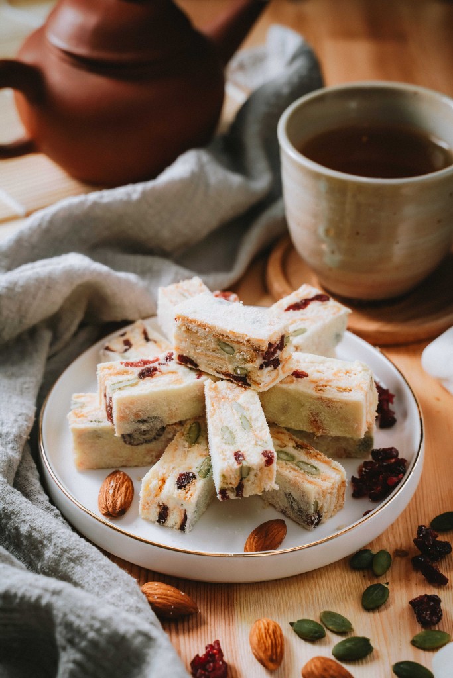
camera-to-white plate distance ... 16.6 in.
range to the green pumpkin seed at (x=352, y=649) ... 14.7 in.
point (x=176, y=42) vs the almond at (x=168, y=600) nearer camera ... The almond at (x=168, y=600).
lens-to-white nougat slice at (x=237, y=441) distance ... 16.1 in.
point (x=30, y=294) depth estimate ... 19.3 in.
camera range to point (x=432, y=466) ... 17.9 in.
